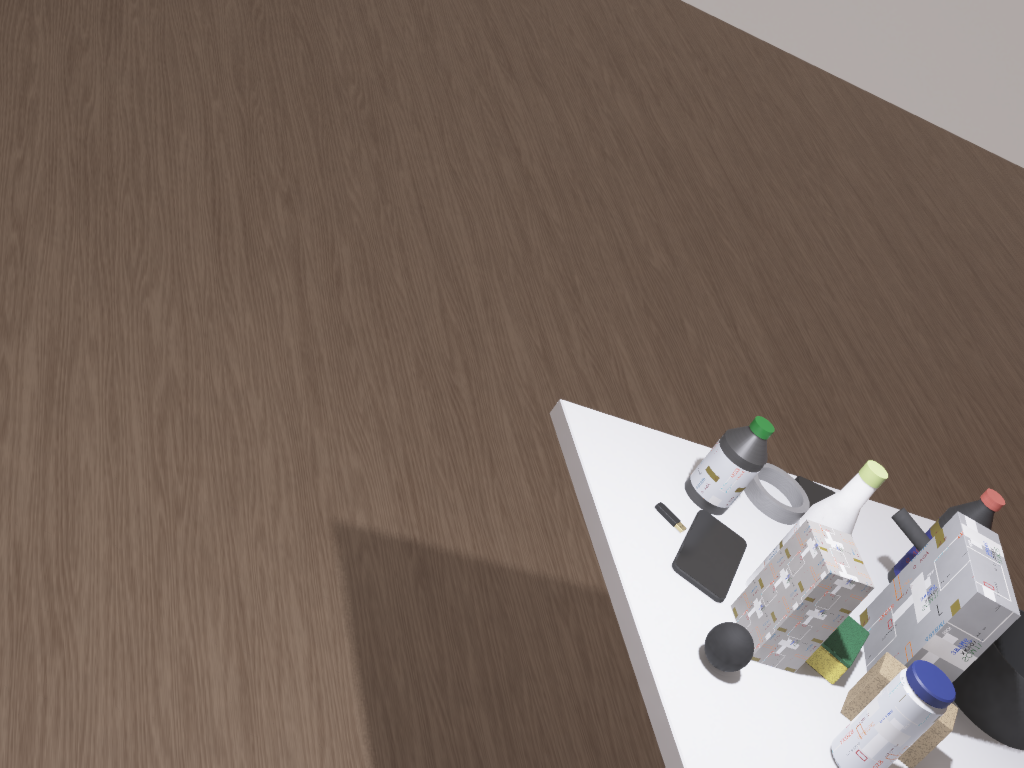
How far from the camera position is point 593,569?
302.7cm

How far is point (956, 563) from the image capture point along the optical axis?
6.178 ft

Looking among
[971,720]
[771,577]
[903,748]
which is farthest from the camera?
[971,720]

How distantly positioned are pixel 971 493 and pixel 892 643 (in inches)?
96.34

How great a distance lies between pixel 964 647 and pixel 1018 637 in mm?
293

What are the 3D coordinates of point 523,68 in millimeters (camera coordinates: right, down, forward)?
(36, -996, 4897)

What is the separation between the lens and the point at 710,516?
2.02 metres

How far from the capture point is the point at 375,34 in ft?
14.68

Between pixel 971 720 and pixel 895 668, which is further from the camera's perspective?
pixel 971 720

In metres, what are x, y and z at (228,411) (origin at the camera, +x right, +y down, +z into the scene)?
(-0.511, 0.050, 2.798)

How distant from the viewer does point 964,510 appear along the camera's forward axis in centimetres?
208.8

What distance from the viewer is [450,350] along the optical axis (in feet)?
11.04

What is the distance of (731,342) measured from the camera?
416.4 cm

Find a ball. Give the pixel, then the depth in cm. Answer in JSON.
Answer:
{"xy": [729, 646], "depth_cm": 175.1}

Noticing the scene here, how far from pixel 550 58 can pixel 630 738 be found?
2.93 m

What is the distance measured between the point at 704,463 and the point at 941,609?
14.00 inches

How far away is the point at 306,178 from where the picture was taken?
11.839ft

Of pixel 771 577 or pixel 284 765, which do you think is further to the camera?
pixel 284 765
